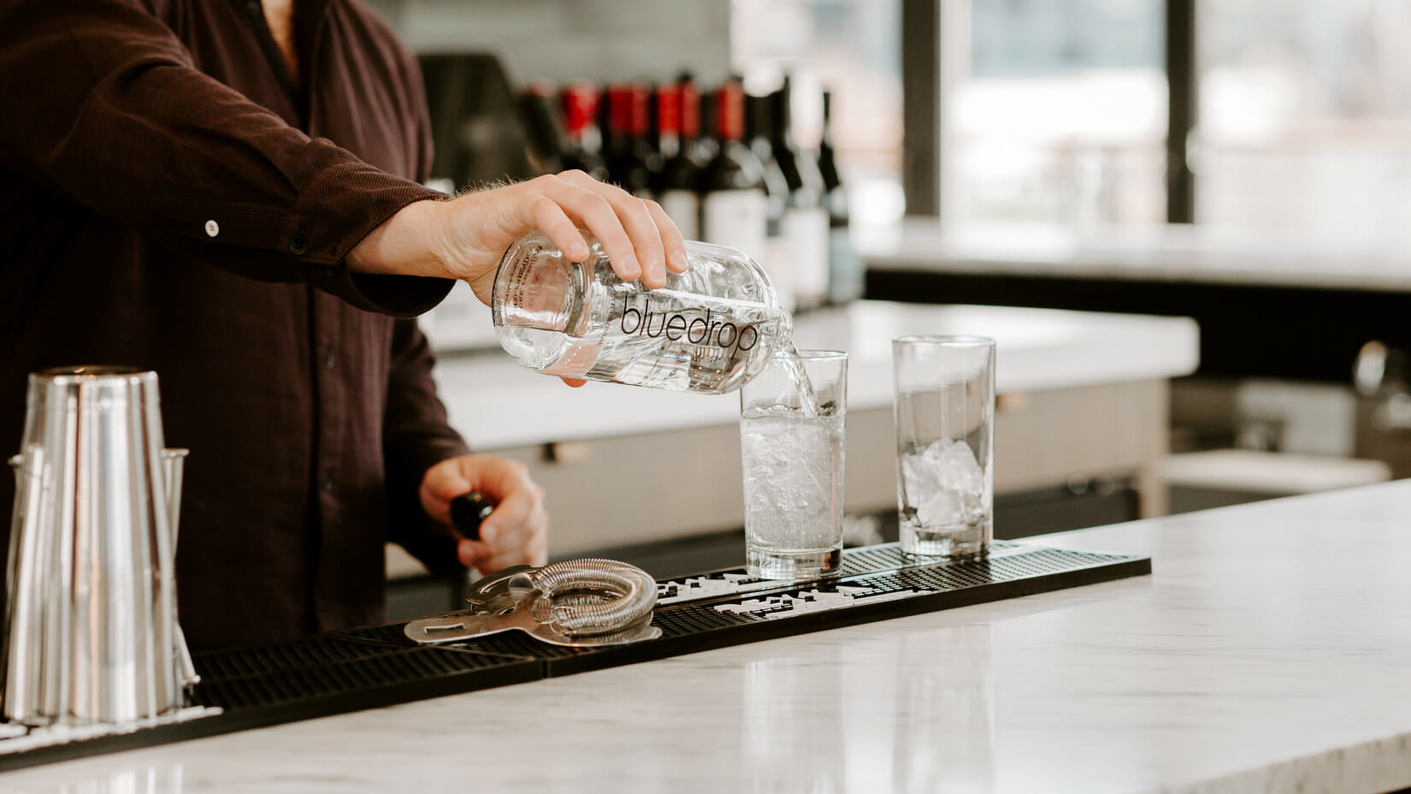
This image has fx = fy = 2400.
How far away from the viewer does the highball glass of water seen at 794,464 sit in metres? 1.69 m, roughly.
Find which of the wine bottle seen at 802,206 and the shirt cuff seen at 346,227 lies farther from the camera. The wine bottle.
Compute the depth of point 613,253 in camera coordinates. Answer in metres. Somewhere near 1.53 m.
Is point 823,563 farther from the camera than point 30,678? yep
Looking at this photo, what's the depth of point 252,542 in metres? About 1.92 m from the camera.
